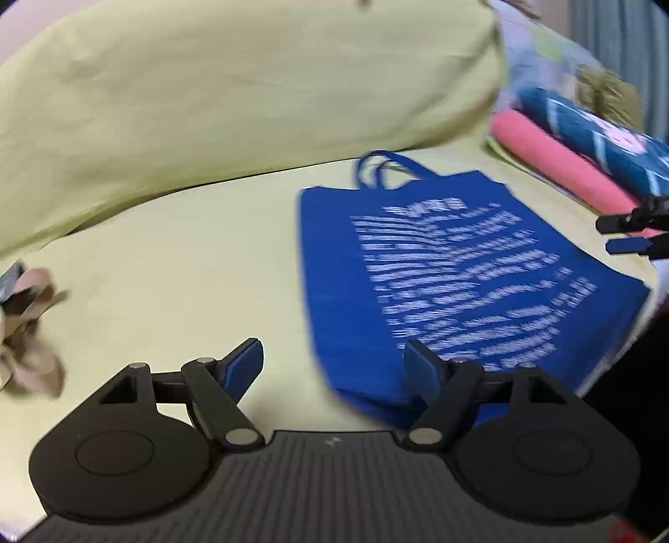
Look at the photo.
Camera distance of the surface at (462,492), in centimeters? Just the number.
4.0
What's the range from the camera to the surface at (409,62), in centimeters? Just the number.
50.2
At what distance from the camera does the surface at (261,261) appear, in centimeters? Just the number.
36.7
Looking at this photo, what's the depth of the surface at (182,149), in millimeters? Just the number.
476
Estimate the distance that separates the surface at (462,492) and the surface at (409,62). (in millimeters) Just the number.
665
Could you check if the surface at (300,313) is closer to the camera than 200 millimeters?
nope
